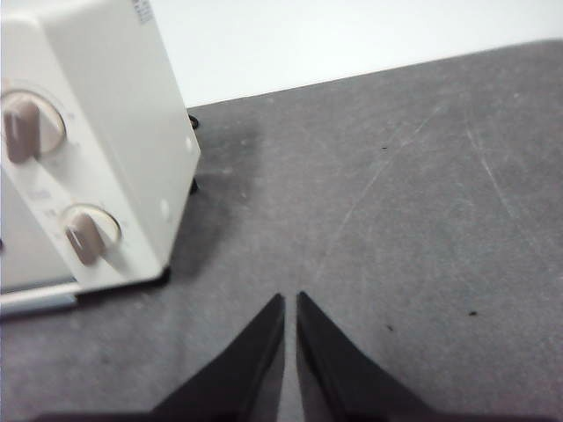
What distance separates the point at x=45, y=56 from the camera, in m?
0.20 m
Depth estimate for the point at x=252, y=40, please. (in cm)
63 cm
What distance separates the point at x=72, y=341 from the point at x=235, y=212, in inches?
7 in
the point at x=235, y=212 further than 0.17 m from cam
yes
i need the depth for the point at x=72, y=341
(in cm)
29 cm
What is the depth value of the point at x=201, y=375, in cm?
8 cm
